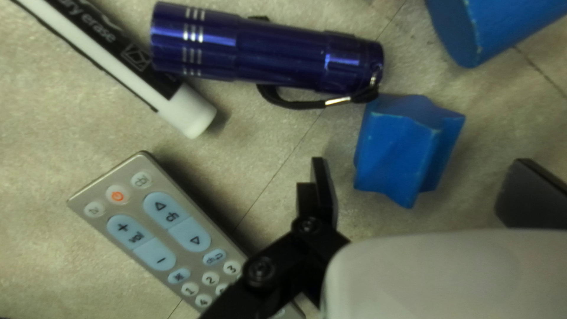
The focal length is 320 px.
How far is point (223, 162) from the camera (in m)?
0.166
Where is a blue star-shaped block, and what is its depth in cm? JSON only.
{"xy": [399, 148], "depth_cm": 13.2}
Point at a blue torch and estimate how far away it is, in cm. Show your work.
Position in the image: (283, 56)
Edges: (150, 36), (379, 84)
Size in pixels = sqrt((379 - 150)**2 + (84 - 36)**2) = 234 px
Real size ~ 8.5 cm
Depth = focal length * real size / size in pixels = 320 * 8.5 / 234 = 11.6 cm
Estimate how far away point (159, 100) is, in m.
0.126
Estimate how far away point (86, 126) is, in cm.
14.7
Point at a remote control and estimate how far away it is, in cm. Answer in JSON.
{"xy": [168, 219], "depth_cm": 15.4}
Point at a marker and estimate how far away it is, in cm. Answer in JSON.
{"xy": [121, 56], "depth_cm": 11.7}
